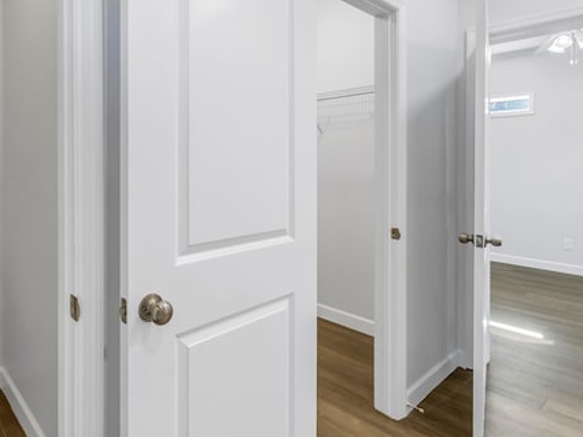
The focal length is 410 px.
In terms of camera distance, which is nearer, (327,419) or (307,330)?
(307,330)

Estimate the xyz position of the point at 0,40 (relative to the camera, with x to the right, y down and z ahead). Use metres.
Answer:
(-1.54, -0.95, 2.00)

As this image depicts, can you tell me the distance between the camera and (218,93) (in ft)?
3.46

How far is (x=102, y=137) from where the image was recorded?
947 millimetres

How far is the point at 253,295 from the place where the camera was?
3.88 feet

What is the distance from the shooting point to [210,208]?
1054 mm

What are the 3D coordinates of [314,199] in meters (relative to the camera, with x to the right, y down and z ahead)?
(0.07, -0.07, 1.43)

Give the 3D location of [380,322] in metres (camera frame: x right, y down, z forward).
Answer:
(0.44, 0.53, 2.15)

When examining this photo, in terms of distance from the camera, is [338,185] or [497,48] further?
[497,48]

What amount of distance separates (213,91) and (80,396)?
2.74 feet

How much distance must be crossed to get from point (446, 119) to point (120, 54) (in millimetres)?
2084

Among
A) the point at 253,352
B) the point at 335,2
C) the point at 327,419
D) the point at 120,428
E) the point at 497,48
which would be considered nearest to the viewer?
the point at 120,428

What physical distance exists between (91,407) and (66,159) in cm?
62

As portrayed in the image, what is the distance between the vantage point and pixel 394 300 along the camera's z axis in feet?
6.96

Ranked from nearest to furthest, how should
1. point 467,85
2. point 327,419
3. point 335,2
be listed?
1. point 327,419
2. point 467,85
3. point 335,2

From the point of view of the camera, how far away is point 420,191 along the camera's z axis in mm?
2297

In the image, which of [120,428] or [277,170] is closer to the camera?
[120,428]

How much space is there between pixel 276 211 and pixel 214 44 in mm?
503

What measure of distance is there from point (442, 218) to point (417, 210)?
325mm

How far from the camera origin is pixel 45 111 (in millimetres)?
1469

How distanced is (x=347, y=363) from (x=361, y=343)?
1.21ft

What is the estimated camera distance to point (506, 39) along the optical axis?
8.22ft

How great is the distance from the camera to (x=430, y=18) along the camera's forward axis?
7.64ft
